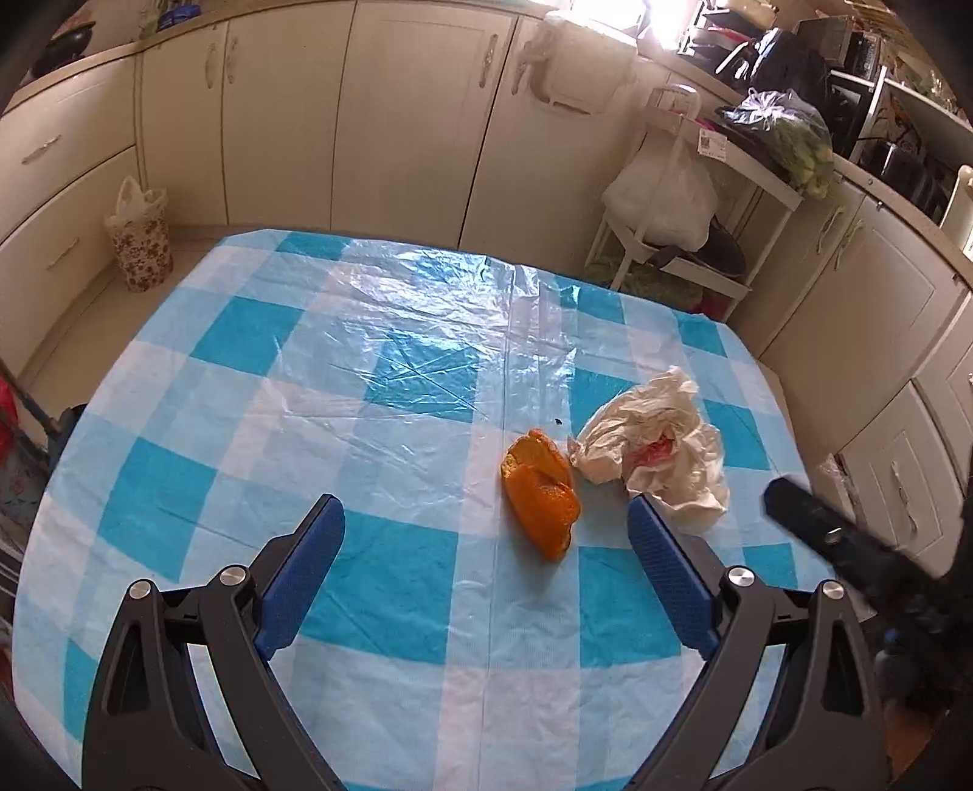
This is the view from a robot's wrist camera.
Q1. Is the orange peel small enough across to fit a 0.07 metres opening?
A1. Yep

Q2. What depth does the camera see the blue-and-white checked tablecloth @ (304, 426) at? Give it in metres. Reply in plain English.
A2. It's about 0.158 metres away.

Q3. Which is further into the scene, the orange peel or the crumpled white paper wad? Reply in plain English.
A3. The crumpled white paper wad is the more distant one.

